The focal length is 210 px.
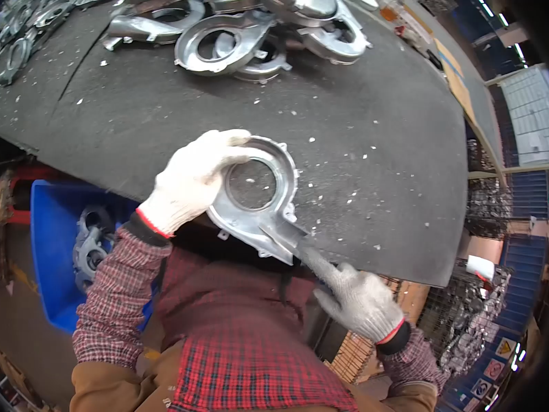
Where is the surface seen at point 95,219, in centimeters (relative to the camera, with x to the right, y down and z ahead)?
(-69.2, 5.2, 60.4)

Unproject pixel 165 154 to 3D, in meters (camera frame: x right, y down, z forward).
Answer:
(-0.175, -0.085, 0.303)

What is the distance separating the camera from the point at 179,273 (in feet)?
1.462

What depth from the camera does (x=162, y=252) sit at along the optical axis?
24.9 centimetres

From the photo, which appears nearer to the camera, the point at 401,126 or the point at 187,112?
the point at 187,112

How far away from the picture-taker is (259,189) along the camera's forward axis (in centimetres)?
34.5

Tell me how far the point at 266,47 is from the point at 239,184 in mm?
284

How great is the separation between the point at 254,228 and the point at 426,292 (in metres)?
1.879

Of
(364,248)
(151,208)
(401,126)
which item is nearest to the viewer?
(151,208)

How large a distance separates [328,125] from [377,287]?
0.300m

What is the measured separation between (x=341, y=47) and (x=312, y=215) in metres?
0.321

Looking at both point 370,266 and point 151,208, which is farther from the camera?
point 370,266

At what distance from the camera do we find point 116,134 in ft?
0.907

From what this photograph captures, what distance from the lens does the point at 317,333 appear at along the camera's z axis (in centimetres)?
115.3

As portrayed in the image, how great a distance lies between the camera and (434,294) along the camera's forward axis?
1398mm

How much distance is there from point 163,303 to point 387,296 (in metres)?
0.466

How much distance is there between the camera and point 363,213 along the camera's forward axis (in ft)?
1.331

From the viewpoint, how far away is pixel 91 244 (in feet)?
1.816

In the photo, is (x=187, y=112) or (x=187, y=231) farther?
(x=187, y=231)

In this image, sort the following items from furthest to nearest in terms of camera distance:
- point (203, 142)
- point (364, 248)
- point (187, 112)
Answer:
point (364, 248) → point (187, 112) → point (203, 142)

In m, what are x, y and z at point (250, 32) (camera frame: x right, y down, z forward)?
(-0.034, -0.323, 0.294)

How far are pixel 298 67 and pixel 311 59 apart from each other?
4.5cm

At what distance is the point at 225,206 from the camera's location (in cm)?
33.0
